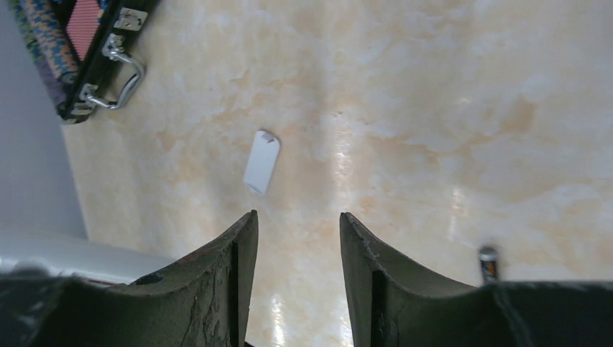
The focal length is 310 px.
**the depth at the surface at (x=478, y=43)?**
I'd estimate 0.17 meters.

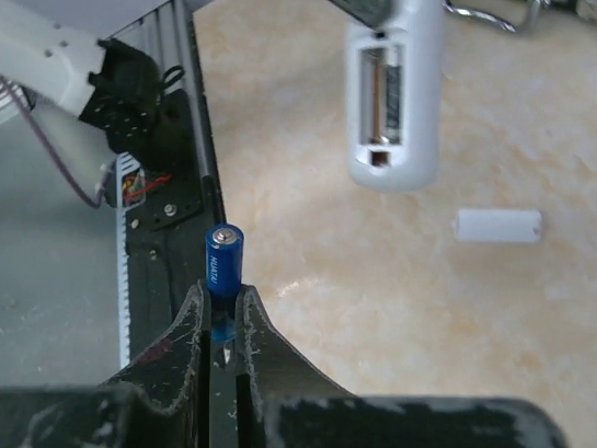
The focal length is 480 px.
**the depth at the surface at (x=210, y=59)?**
I'd estimate 0.63 meters.

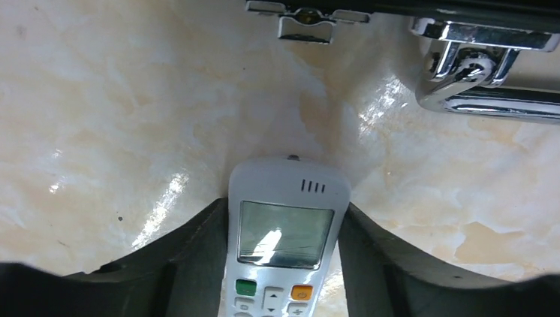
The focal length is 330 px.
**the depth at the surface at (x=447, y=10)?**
I'd estimate 0.07 meters.

